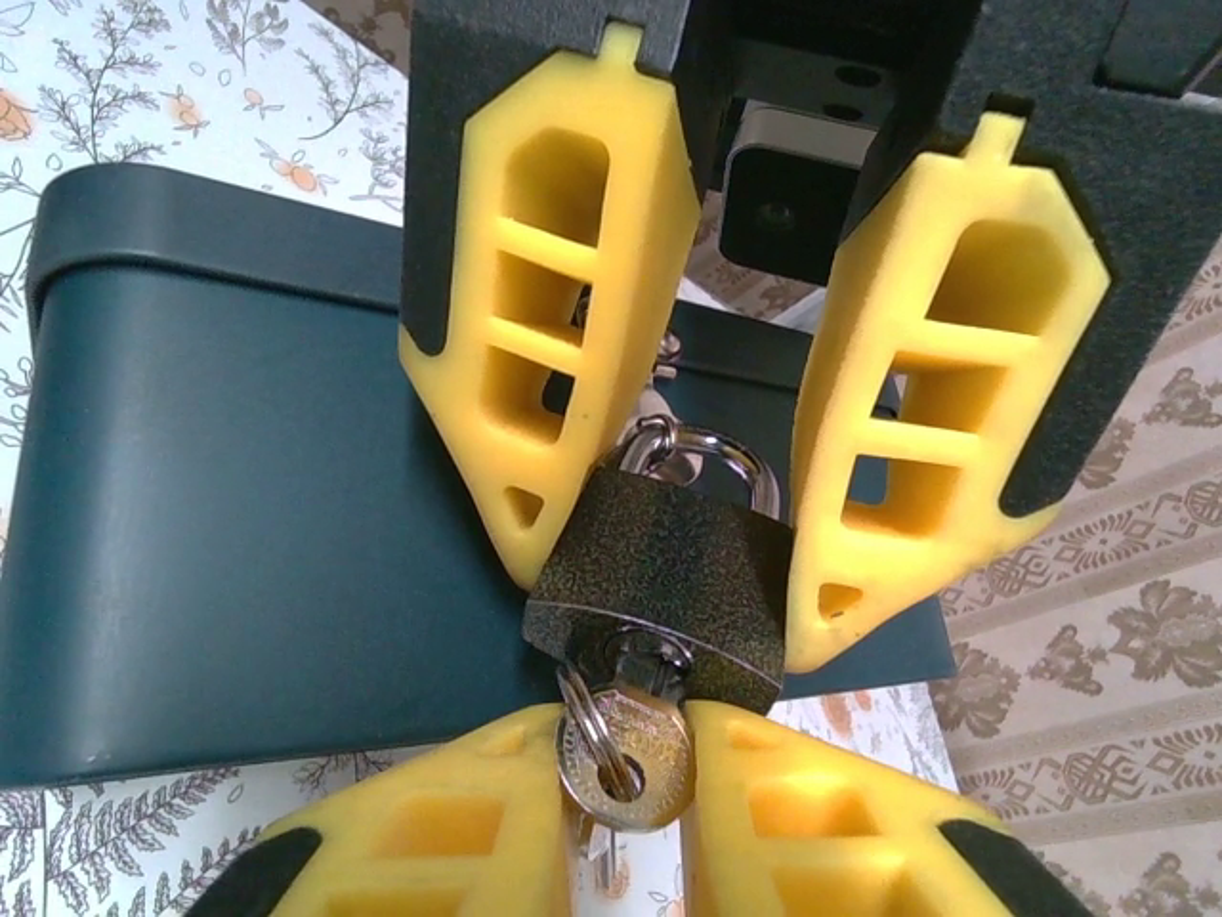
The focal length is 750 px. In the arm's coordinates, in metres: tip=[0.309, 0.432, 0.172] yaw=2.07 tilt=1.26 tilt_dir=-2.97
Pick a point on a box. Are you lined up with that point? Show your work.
Box: pixel (230, 554)
Spot straight below the gripper: (161, 901)
Gap right in the image ~ -0.046 m (measured in the arm's xy plane; from this camera angle, the point appears right of the landing spot)
Gap up in the image ~ 0.016 m
Image right, in the arm's axes = (cos(yaw), sin(yaw)) = (cos(2.07), sin(2.07)) = (-0.479, 0.878)
Image up, in the arm's axes = (-sin(yaw), cos(yaw)) = (-0.878, -0.479)
Move = gap right * image right + gap up * image up = -0.046 * (-0.479, 0.878) + 0.016 * (-0.878, -0.479) = (0.008, -0.048) m
Goal = tip + move = (0.309, 0.432) + (0.008, -0.048) = (0.317, 0.384) m
Length of the move = sqrt(0.008**2 + (-0.048)**2) = 0.049 m
Lined up (within 0.02 m)? 0.049 >= 0.02, so no
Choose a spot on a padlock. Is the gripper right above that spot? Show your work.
Padlock: pixel (659, 583)
Spot straight below the gripper: (161, 901)
Gap right in the image ~ -0.010 m (measured in the arm's xy plane; from this camera angle, the point appears right of the landing spot)
Gap up in the image ~ 0.012 m
Image right, in the arm's axes = (cos(yaw), sin(yaw)) = (cos(2.07), sin(2.07)) = (-0.479, 0.878)
Image up, in the arm's axes = (-sin(yaw), cos(yaw)) = (-0.878, -0.479)
Move = gap right * image right + gap up * image up = -0.010 * (-0.479, 0.878) + 0.012 * (-0.878, -0.479) = (-0.006, -0.015) m
Goal = tip + move = (0.309, 0.432) + (-0.006, -0.015) = (0.303, 0.417) m
Length of the move = sqrt((-0.006)**2 + (-0.015)**2) = 0.016 m
Lined up (within 0.02 m)? 0.016 < 0.02, so yes
